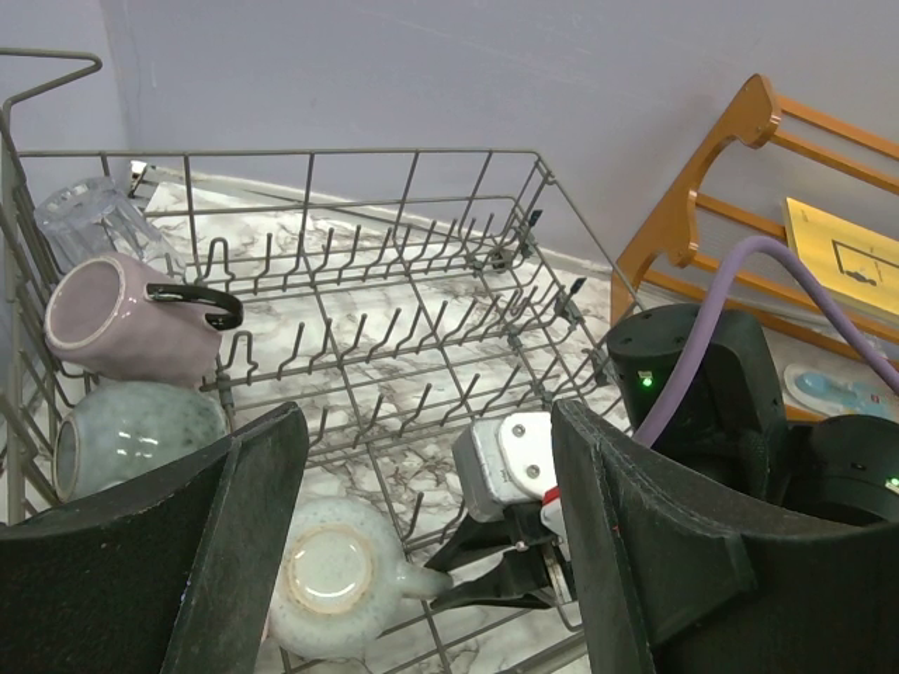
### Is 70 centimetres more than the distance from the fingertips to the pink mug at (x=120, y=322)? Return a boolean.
true

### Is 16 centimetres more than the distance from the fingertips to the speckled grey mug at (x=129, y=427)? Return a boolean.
false

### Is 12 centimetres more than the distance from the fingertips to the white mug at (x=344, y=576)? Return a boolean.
false

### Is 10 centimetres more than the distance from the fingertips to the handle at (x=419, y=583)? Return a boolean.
false

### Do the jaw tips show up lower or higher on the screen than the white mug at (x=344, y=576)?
higher

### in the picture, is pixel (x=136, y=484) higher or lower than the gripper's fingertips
lower

